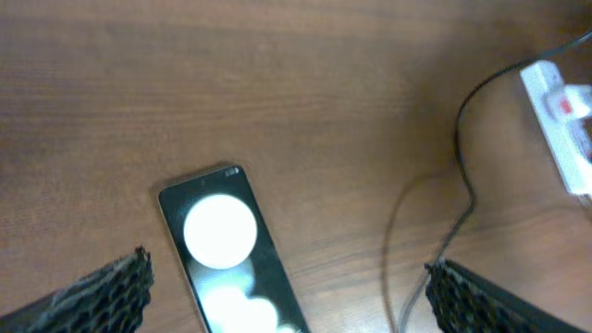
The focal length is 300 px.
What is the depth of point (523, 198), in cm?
39.2
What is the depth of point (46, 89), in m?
0.224
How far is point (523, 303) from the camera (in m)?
0.065
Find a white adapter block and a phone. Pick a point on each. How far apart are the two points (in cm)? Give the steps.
White adapter block: pixel (541, 75), depth ≈ 45.5 cm
Phone: pixel (245, 299), depth ≈ 22.8 cm
Gap across the image ≈ 47.9 cm
Depth gap = 45.5 − 22.8 = 22.7 cm
Distance = √(gap across the image² + depth gap²) = √(47.9² + 22.7²) = 53.0 cm
